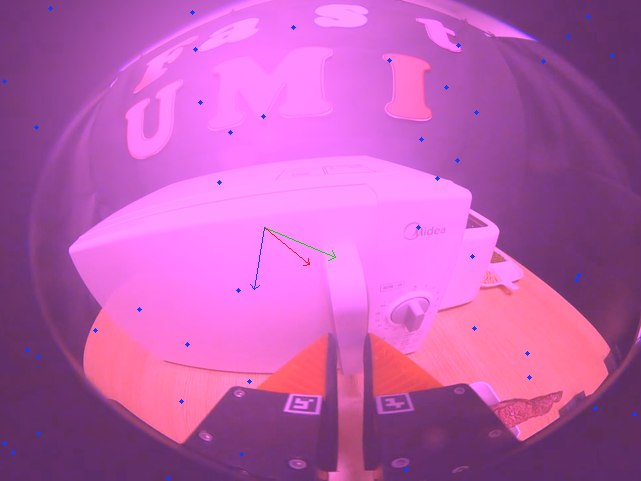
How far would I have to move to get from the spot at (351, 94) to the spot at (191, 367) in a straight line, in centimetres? about 74.2cm
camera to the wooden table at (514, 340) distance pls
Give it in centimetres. about 20.7cm
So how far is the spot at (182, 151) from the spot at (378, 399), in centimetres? about 73.7cm
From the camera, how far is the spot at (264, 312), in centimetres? about 15.1cm
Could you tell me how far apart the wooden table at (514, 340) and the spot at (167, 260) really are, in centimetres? about 45.6cm
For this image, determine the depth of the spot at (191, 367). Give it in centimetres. about 23.1cm
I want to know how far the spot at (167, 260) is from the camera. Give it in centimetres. about 12.7cm
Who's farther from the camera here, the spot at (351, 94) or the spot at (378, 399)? the spot at (351, 94)
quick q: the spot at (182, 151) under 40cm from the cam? no
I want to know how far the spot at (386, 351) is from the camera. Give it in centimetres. about 10.8cm
